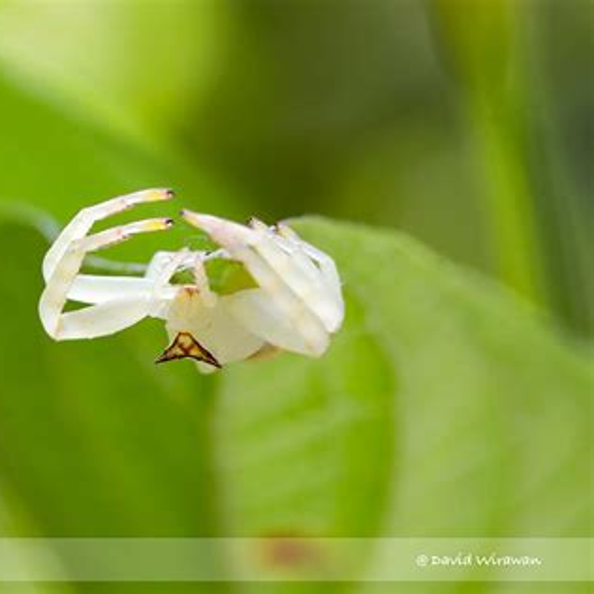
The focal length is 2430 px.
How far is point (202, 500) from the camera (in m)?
0.137
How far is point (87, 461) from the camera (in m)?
0.139
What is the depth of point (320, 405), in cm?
13.4
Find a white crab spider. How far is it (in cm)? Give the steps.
Location: (194, 307)
Edge pixels: (44, 273), (341, 303)
Size in the image = √((341 − 44)² + (303 − 273)²) = 299 px
Actual size ≈ 1.5 cm
Distance = focal length × actual size / size in the image = 2430 × 1.5 / 299 = 12.2 cm
